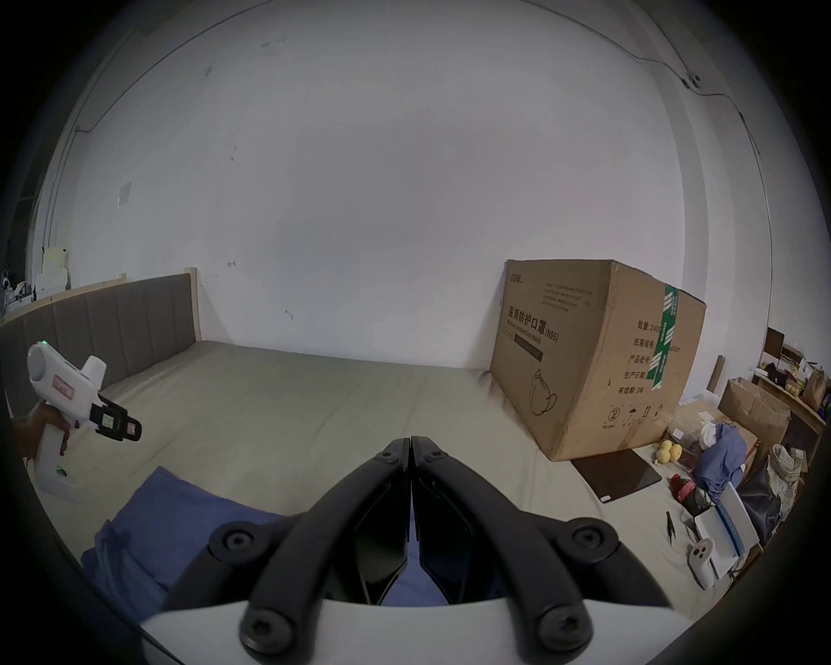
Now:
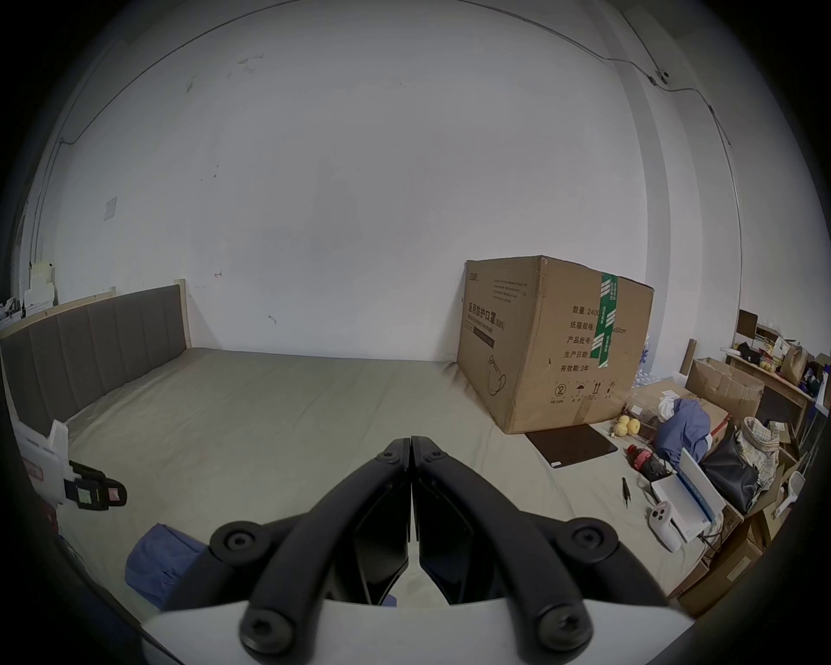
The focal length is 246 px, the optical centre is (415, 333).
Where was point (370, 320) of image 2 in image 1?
[398, 320]
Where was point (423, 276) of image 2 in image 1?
[459, 274]
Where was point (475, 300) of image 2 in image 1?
[518, 304]
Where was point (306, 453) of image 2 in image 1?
[322, 482]
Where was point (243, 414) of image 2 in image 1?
[250, 426]
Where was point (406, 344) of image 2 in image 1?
[436, 348]
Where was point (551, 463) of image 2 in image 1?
[600, 497]
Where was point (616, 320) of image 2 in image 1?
[673, 337]
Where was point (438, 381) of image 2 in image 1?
[473, 393]
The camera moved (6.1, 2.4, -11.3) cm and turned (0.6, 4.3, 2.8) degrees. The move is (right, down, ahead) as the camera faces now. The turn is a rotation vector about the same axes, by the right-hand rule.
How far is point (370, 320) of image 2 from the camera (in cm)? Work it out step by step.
In image 1: (398, 320)
Lens distortion: small
With the camera's turn undone = (398, 320) rotated by (-0.6, -4.3, -2.8) degrees = (379, 324)
Disparity in x = 379 - 370 = 9 px, too small to triangulate
Estimated depth: about 113.5 cm
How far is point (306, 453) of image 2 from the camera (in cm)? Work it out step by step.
In image 1: (322, 482)
Lens distortion: too large to triangulate
Estimated depth: about 50.1 cm
